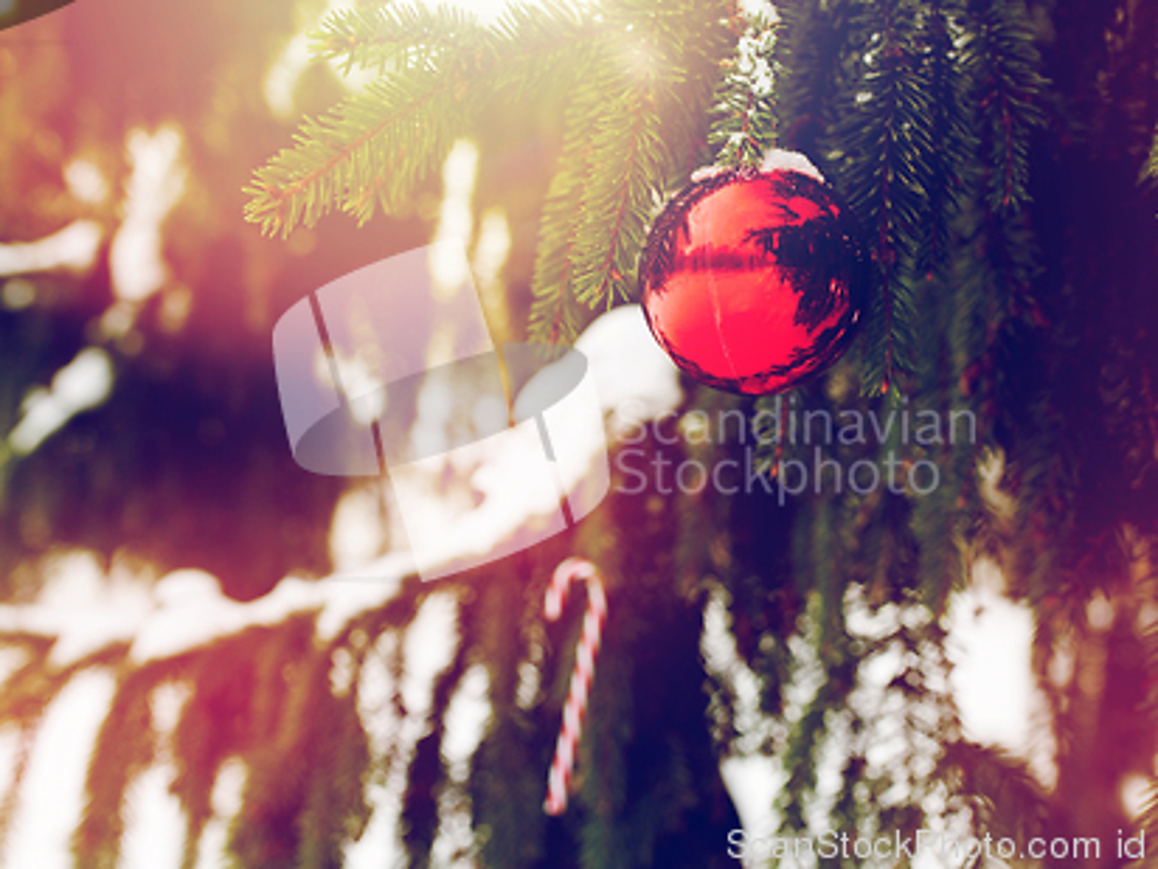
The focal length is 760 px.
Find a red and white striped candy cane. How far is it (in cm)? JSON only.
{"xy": [577, 676], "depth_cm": 41.9}
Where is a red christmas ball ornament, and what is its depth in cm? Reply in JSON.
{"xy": [751, 279], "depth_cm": 25.8}
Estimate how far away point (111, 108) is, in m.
0.527
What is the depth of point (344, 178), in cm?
29.2
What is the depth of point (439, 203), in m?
0.563
